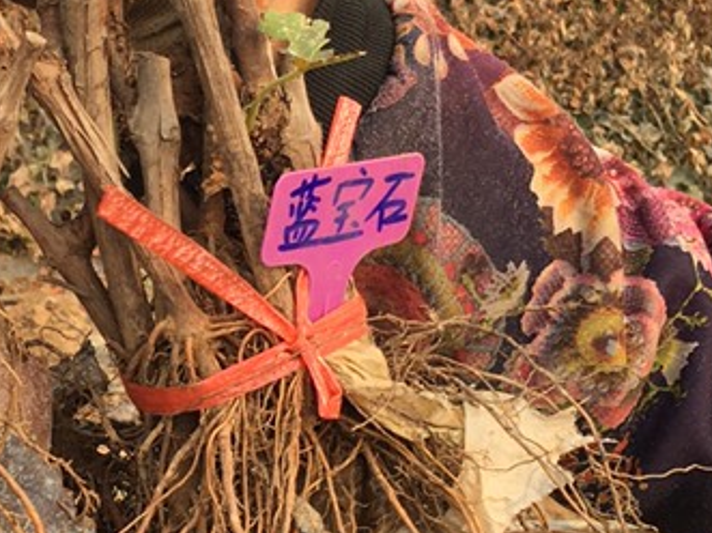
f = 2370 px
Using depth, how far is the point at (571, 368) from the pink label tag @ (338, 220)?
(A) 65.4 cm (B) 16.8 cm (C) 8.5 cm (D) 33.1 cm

B

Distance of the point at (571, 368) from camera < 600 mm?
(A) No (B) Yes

A

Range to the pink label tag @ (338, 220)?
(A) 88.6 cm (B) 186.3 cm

A

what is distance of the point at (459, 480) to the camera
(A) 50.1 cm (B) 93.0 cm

B

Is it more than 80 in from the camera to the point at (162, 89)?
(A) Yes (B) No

B

